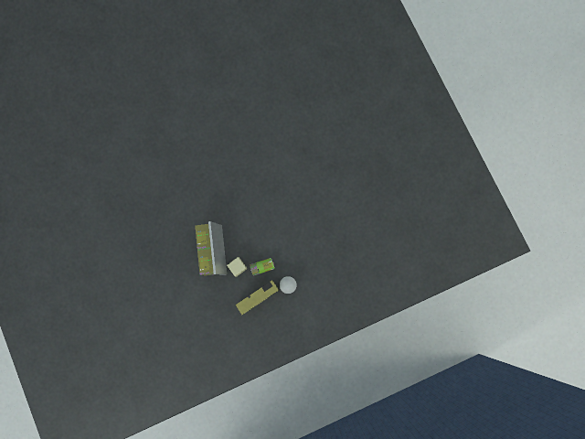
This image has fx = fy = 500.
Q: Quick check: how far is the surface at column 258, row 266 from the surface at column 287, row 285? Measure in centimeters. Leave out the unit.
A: 8
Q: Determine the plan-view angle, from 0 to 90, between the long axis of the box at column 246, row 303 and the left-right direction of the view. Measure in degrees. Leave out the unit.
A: 34
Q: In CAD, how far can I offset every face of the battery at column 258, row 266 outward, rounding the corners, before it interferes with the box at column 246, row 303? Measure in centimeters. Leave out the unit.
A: 2
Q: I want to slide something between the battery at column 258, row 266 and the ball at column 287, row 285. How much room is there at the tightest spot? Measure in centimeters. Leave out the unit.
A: 3
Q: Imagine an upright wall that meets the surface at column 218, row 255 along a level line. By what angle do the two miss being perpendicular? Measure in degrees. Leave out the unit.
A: 78
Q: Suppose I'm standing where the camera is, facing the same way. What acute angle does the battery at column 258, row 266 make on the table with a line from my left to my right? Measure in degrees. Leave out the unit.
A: 18
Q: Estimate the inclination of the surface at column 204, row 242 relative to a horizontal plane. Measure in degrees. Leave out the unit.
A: 0
